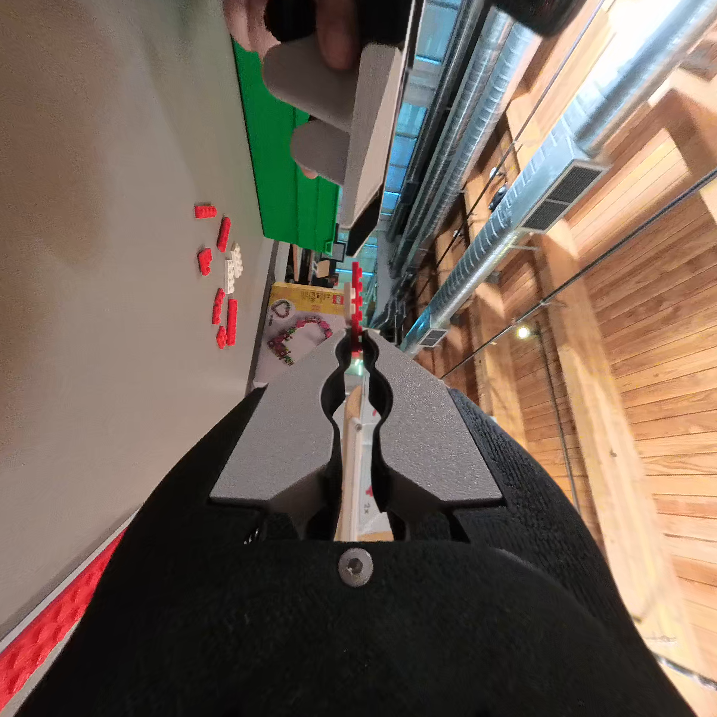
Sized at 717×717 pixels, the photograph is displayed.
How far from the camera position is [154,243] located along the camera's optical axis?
0.548ft

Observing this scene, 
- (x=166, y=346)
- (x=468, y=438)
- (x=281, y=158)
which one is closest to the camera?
(x=468, y=438)

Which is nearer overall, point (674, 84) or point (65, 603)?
point (65, 603)

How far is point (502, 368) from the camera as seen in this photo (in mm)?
3925

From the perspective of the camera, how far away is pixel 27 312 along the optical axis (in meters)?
0.10

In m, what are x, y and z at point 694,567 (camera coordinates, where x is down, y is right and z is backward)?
(1.366, 2.193, -1.967)

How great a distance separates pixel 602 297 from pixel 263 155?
3.42 meters

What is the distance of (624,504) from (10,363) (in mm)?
3114

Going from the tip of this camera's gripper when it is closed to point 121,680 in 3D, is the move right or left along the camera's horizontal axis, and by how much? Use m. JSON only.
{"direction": "left", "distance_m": 0.031}

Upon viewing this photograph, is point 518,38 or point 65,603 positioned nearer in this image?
point 65,603

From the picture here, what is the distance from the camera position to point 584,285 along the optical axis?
2957 millimetres

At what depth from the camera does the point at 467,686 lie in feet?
0.13

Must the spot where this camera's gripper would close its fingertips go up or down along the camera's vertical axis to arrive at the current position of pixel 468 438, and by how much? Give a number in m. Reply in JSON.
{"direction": "down", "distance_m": 0.034}

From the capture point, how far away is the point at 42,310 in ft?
0.34

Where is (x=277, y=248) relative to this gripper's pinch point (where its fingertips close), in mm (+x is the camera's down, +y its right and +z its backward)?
(-198, -156, -425)

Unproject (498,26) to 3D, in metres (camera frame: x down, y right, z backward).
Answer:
(-4.221, 1.779, -3.827)

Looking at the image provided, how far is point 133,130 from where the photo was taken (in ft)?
0.46

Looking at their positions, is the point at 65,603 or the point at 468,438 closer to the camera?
the point at 468,438

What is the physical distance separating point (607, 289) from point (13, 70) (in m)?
3.61

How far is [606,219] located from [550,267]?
0.61 meters

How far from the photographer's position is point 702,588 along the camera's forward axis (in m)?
1.92

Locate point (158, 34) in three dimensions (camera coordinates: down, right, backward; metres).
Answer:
(-0.166, -0.102, -0.154)

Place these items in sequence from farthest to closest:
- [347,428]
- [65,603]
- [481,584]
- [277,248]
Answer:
1. [277,248]
2. [347,428]
3. [65,603]
4. [481,584]

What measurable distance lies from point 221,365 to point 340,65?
10.20 inches

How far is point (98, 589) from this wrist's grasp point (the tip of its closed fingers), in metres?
0.12

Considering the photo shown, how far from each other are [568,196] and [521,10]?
9.881 ft

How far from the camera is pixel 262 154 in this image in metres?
0.33
